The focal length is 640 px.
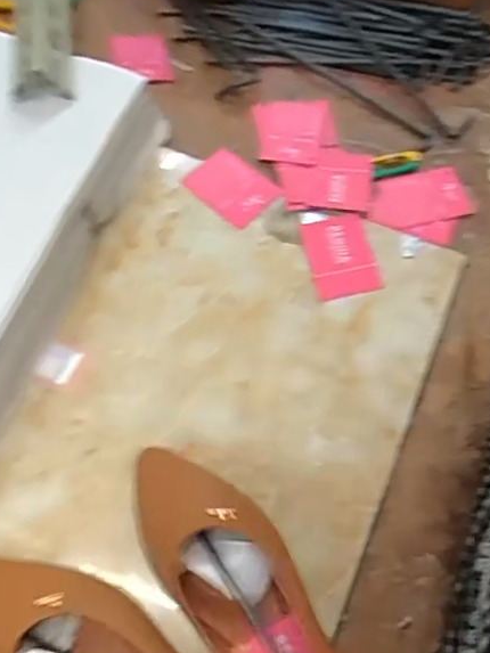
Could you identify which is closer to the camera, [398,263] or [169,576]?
[169,576]

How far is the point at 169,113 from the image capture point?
634mm

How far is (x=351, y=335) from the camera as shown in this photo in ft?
1.710

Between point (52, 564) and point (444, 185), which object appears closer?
point (52, 564)

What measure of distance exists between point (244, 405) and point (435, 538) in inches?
6.84

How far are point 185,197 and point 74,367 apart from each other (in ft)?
0.596

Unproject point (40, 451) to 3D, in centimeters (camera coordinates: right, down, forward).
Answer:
(-15.2, 9.4, 47.6)

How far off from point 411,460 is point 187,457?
171mm

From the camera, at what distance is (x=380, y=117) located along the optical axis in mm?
630

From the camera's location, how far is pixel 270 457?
0.475 metres

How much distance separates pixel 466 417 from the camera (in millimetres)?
493

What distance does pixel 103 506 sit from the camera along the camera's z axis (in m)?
0.461

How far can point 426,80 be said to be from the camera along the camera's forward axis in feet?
2.156

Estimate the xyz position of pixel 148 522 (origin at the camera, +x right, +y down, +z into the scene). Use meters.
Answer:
(-0.067, 0.138, 0.441)

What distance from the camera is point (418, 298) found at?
21.12 inches

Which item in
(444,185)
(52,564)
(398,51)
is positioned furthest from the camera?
(398,51)

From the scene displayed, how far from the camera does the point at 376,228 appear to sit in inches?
22.09

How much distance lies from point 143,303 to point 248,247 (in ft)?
0.332

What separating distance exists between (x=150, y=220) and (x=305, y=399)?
209 mm

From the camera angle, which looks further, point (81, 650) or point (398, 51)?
point (398, 51)

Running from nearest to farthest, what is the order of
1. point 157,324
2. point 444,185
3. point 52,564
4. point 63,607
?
point 63,607, point 52,564, point 157,324, point 444,185

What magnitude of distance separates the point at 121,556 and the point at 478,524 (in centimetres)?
28.6

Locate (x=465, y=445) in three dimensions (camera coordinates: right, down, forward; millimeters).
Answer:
(170, 92, 484)
